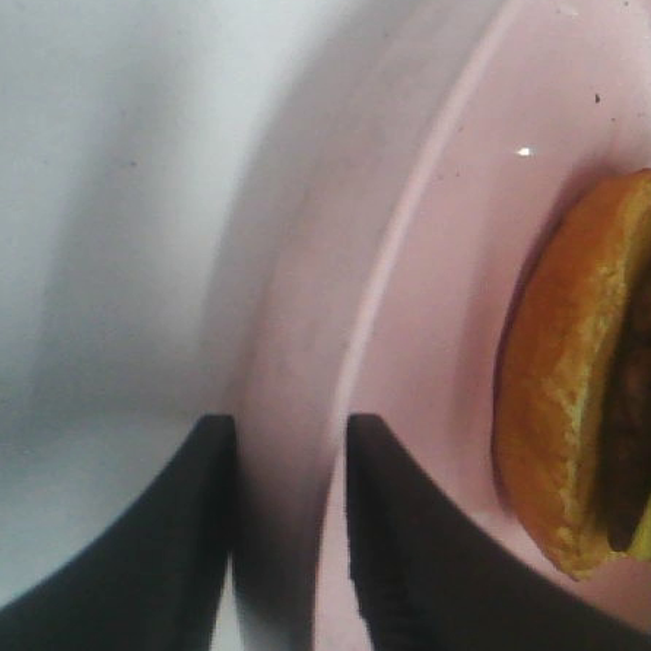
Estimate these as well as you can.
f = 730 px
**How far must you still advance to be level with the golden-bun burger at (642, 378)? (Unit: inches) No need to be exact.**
1in

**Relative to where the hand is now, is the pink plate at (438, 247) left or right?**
Right

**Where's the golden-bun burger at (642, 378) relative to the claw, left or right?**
Right

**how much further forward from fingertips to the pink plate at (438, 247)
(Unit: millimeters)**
36mm

